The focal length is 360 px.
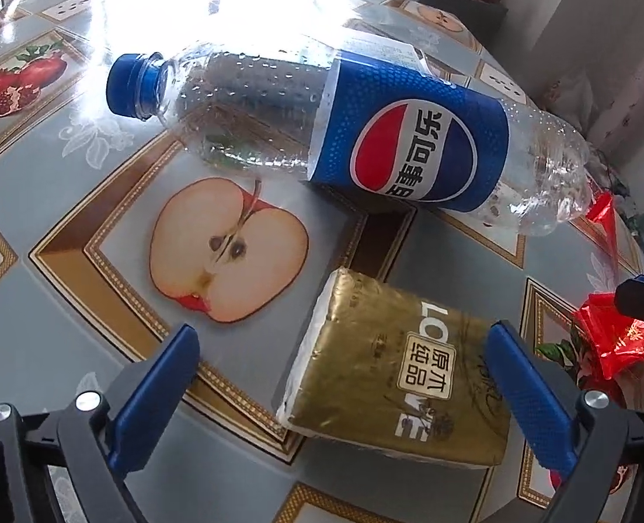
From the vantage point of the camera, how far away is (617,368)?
142 mm

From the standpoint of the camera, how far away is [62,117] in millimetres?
157

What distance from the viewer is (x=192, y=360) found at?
0.110m

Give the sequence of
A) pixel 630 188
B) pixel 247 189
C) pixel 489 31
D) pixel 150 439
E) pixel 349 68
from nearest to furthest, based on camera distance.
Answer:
pixel 150 439 → pixel 349 68 → pixel 247 189 → pixel 489 31 → pixel 630 188

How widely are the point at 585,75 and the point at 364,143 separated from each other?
1.703 meters

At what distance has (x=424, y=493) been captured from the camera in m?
0.110

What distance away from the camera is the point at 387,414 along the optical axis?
97 mm

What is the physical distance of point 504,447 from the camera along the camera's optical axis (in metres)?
0.099

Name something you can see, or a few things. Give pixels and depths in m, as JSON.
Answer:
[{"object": "empty Pepsi bottle", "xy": [342, 138], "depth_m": 0.127}, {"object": "gold tissue pack", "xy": [400, 377], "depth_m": 0.102}]

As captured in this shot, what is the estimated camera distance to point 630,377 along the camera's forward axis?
15.5 centimetres

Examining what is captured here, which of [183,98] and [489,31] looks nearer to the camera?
[183,98]

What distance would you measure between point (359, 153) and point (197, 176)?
7.9 cm

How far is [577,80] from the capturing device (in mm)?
1116

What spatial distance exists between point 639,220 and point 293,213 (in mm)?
1632

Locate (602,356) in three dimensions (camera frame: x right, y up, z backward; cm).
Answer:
(15.2, -5.7, -14.8)

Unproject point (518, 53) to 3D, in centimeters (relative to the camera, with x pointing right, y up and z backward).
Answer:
(77.2, 80.9, -108.3)

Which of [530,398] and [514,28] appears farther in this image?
[514,28]

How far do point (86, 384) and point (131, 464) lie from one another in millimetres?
57
